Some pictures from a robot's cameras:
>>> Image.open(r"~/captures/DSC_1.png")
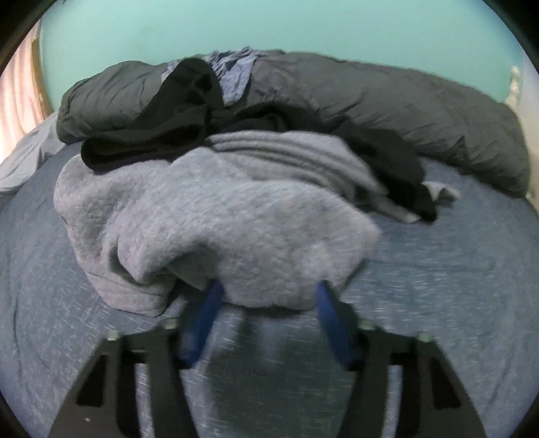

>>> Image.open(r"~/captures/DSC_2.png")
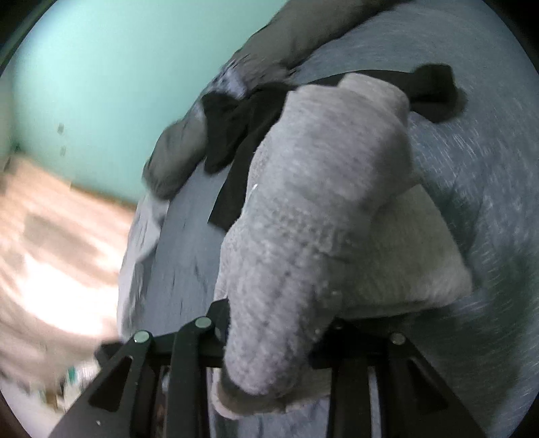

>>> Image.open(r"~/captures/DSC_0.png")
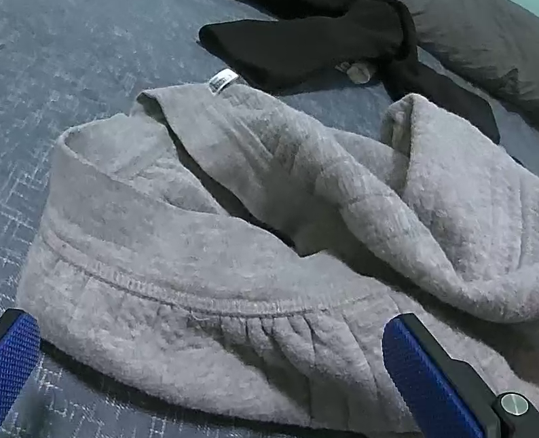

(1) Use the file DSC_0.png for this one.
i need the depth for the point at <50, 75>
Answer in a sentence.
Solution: The point at <50, 75> sits 283 millimeters from the camera.
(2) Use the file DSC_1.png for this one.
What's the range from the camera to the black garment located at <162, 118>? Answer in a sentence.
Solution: Along the camera's viewing axis, the black garment located at <162, 118> is 298 millimeters out.
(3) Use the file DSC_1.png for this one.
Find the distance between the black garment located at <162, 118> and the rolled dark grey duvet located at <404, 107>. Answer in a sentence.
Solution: The actual distance between the black garment located at <162, 118> and the rolled dark grey duvet located at <404, 107> is close to 505 millimeters.
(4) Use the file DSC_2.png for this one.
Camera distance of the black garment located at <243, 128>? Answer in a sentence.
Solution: Judging by eye, the black garment located at <243, 128> is 486 millimeters from the camera.
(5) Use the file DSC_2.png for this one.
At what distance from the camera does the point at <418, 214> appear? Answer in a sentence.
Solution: The point at <418, 214> lies at roughly 94 millimeters from the camera.
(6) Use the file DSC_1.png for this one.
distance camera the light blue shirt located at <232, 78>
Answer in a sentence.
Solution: Relative to the camera, the light blue shirt located at <232, 78> sits at a depth of 331 millimeters.
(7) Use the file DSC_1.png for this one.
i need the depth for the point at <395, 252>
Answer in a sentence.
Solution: The point at <395, 252> has a depth from the camera of 209 millimeters.
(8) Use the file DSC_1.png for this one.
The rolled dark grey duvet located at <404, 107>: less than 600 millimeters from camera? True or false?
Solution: true
